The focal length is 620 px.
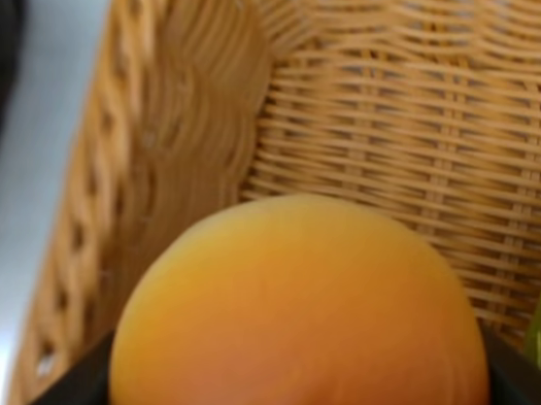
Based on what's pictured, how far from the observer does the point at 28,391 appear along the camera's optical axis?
101mm

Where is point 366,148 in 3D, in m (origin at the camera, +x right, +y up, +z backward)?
(0.030, 0.017, -0.195)

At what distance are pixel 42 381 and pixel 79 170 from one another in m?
0.049

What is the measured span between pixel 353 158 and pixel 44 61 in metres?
0.117

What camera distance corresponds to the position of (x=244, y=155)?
0.641 feet

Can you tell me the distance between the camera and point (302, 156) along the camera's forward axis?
197mm

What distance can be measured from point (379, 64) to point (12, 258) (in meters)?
0.139

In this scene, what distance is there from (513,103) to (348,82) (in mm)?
51

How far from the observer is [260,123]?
0.200m

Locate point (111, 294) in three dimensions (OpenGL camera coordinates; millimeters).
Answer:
(-36, -21, -143)

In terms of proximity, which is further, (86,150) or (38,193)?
(38,193)

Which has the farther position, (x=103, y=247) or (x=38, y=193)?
(x=38, y=193)

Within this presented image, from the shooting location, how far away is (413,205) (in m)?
0.192

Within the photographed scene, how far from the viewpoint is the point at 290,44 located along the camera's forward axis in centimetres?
19.9

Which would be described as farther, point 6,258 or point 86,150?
point 6,258

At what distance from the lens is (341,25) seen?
195 mm

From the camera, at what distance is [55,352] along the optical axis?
112 millimetres
